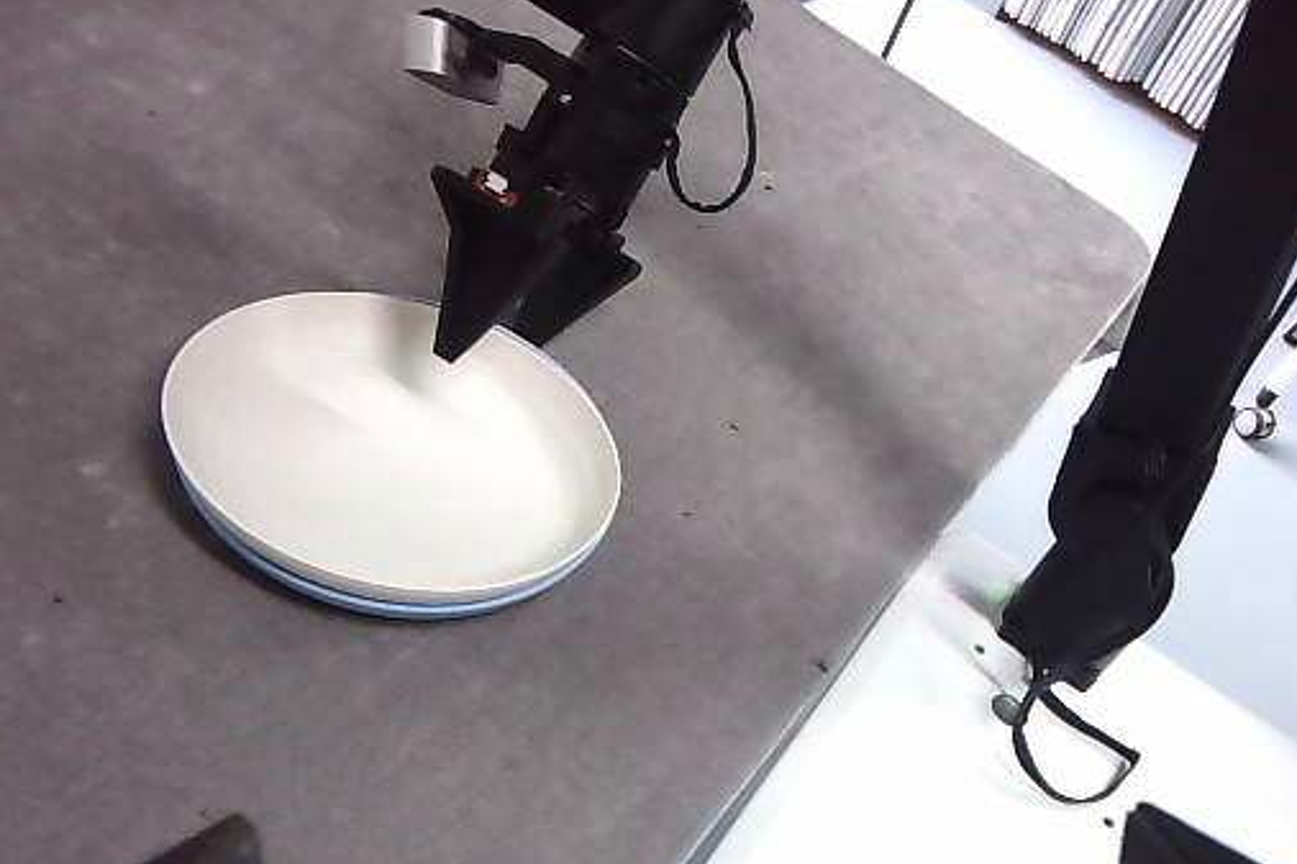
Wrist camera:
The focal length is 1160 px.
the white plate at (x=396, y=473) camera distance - 54.5 cm
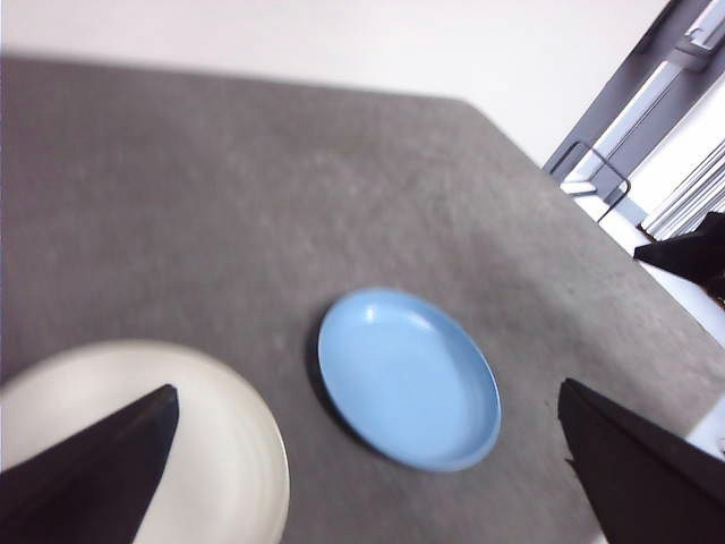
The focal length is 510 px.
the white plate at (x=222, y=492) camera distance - 37.3 cm
